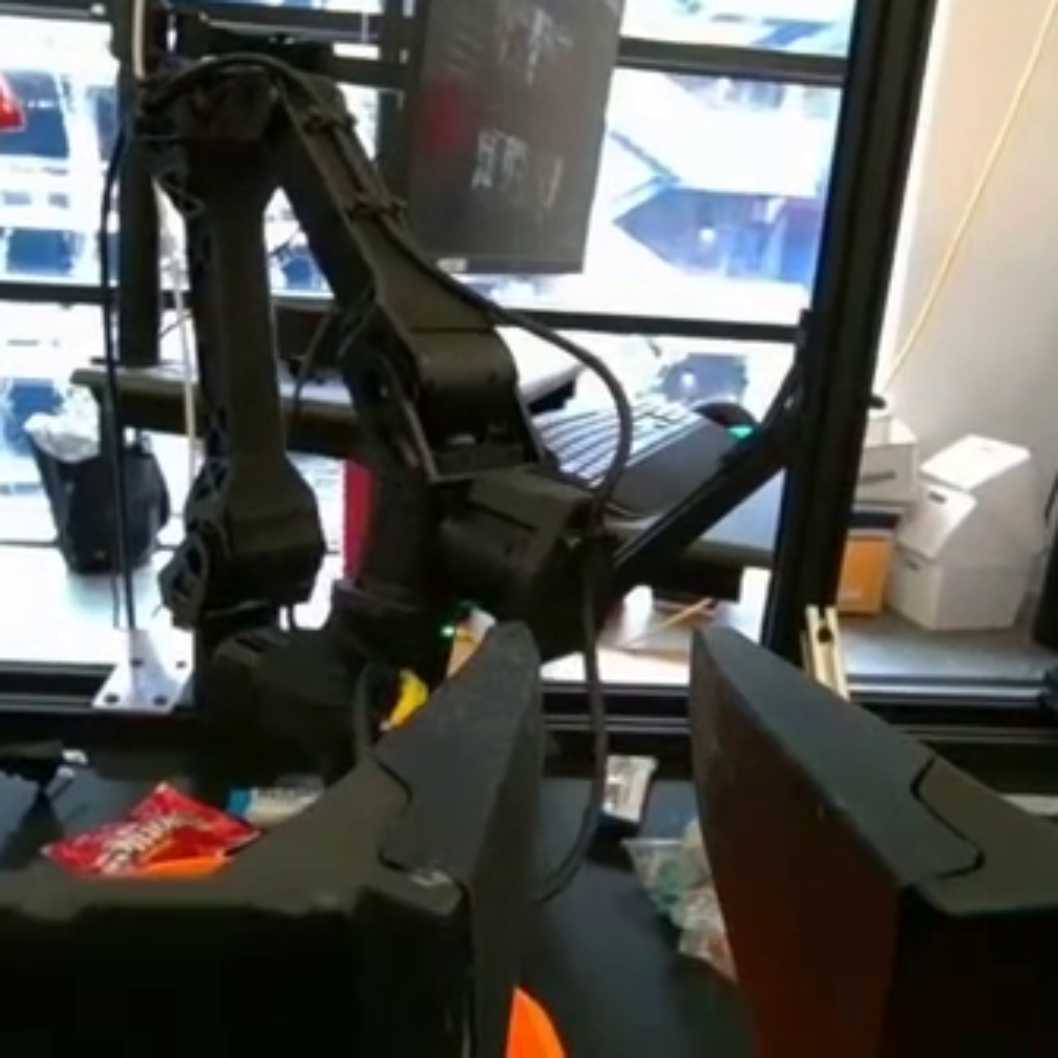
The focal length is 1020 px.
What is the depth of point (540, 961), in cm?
47.6
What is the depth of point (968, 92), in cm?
294.5
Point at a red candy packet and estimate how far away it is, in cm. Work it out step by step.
Position in the image: (174, 826)
Edge pixels: (45, 853), (223, 812)
Size in pixels = sqrt((223 - 45)^2 + (853 - 812)^2) = 183 px
Actual size ≈ 9.0 cm
Depth = focal length * actual size / size in pixels = 1020 * 9.0 / 183 = 50.2 cm
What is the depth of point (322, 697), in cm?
47.4
